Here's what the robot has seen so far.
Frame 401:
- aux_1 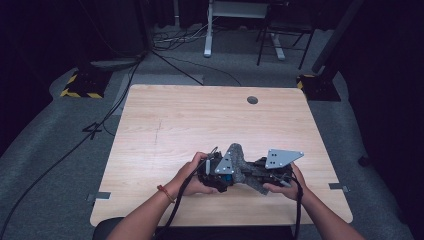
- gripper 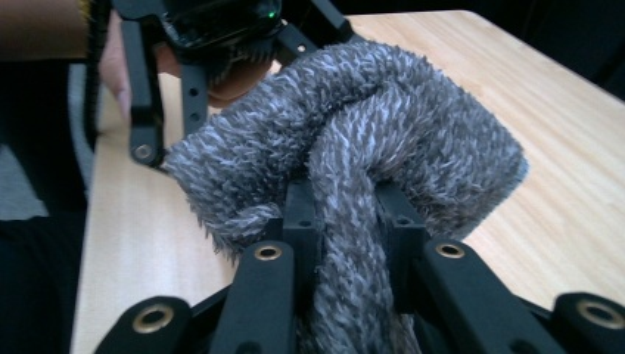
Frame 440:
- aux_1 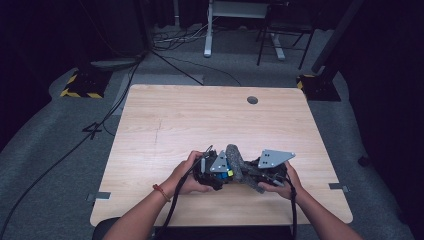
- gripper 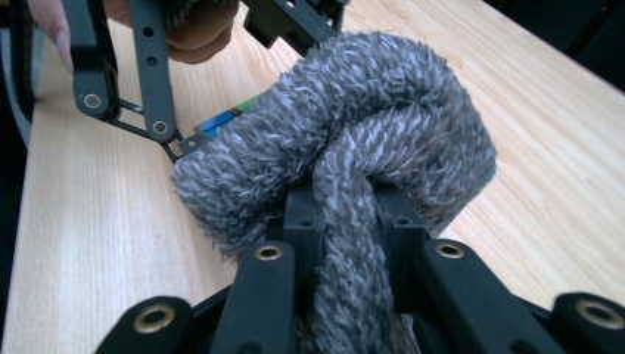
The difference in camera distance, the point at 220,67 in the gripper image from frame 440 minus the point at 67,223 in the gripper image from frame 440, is 0.12 metres.
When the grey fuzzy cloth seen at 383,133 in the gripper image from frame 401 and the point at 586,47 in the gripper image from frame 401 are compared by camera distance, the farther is the point at 586,47 in the gripper image from frame 401.
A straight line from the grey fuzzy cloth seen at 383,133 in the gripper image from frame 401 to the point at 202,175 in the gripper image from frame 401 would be 0.05 metres long.
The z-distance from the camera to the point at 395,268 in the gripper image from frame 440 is 0.08 metres.
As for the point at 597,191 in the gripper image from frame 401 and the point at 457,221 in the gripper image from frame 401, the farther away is the point at 597,191 in the gripper image from frame 401.
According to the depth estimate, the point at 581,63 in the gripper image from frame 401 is 1.16 metres from the camera.
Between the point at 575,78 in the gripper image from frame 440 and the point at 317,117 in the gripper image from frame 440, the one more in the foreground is the point at 317,117 in the gripper image from frame 440.
